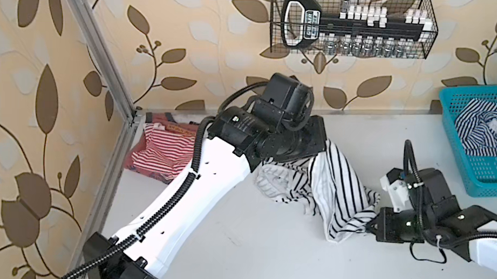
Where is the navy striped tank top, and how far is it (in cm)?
(484, 128), 113.8 cm
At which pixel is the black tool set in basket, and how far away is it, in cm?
(348, 27), 85.1 cm
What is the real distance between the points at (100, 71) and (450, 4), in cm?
95.0
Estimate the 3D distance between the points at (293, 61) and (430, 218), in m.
0.633
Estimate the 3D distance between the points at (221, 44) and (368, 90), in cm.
45.5
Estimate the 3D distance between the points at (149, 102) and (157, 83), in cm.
7.3
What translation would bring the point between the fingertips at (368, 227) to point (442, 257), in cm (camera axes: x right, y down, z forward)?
10.4, 2.4, -15.1
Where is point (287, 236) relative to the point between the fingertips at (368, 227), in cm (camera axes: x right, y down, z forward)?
-17.7, 4.2, 10.9
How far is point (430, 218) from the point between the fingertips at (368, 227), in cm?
21.7
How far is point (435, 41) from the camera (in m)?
0.864
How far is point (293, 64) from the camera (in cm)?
113.7
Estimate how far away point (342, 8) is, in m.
0.824
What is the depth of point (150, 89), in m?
1.211
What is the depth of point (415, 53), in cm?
90.6
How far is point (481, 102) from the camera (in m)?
1.162
